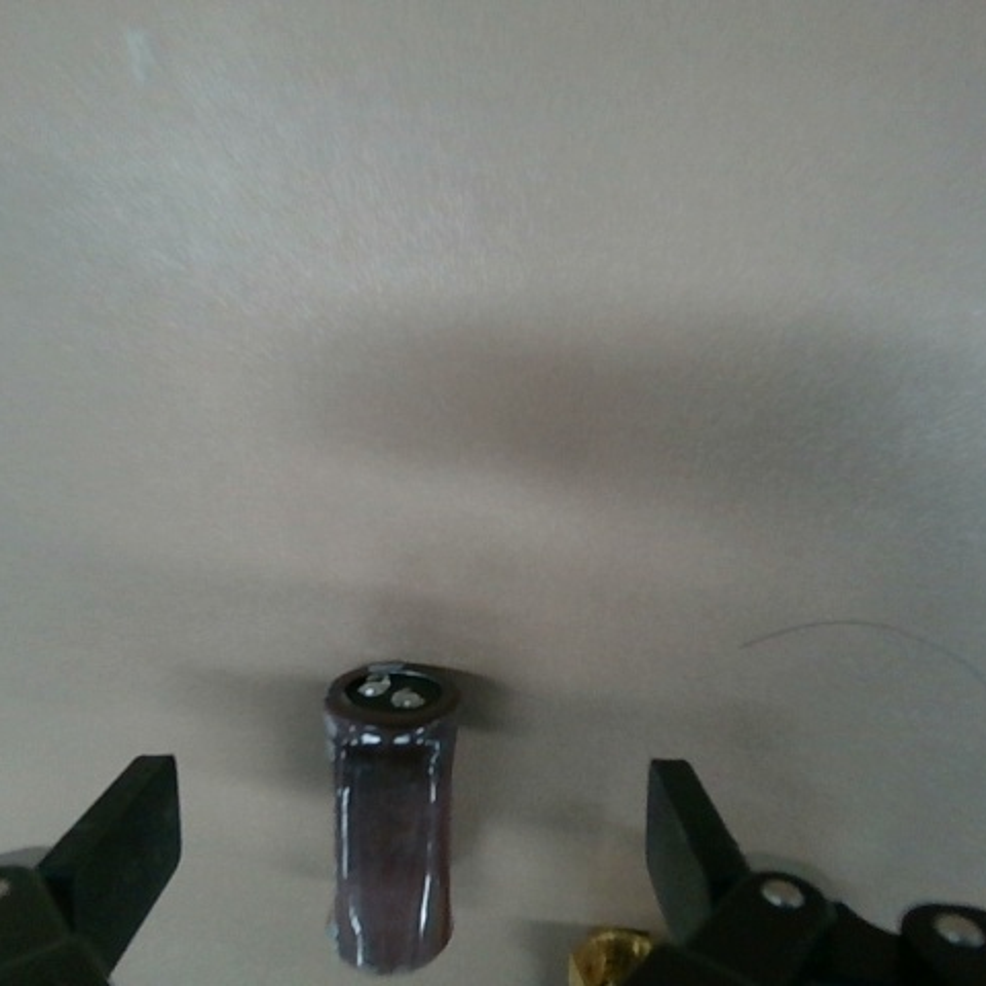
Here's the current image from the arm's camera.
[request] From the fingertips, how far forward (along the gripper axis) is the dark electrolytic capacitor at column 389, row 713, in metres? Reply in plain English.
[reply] For the fingertips to be even with the dark electrolytic capacitor at column 389, row 713, the arm must advance 0.005 metres.
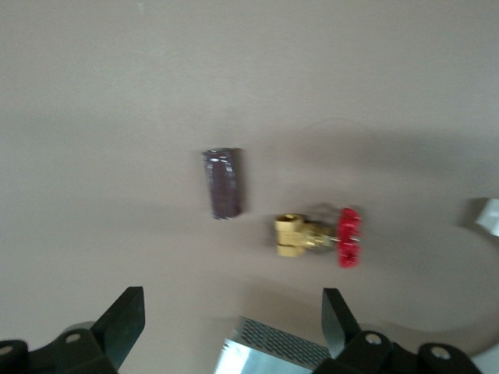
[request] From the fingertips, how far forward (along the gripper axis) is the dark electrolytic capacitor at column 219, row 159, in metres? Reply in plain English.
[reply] For the fingertips to be even with the dark electrolytic capacitor at column 219, row 159, the arm must advance 0.108 metres.
